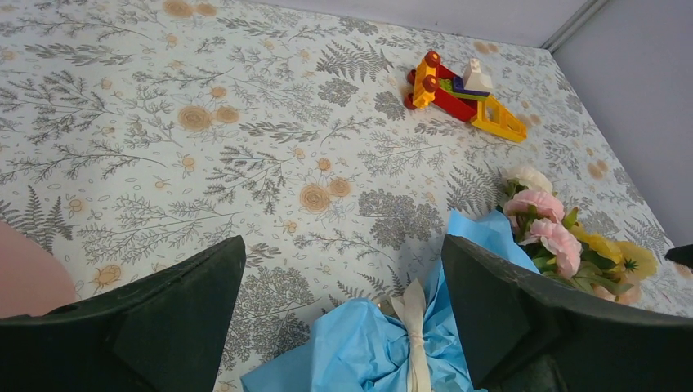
What's the depth of the cream ribbon located at x=408, y=304 in this frame? Use inches.
about 15.2 in
What lateral offset separates the cream ribbon located at x=408, y=304 from the gripper's fingertips? Use inches.
2.7 in to the right
Say how far the tool tip is from the blue paper located at x=352, y=358. Use inches.
about 8.4 in
